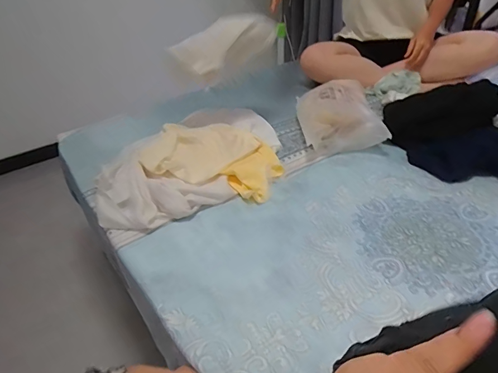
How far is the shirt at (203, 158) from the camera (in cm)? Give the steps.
Endpoints: (153, 140), (282, 174)
Actual size ≈ 30.9 cm
Apparent size = √((282 - 153)² + (174 - 140)²) = 133 px
Focal length ≈ 370 px
Distance = focal length · actual size / apparent size = 370 · 30.9 / 133 = 86.0 cm
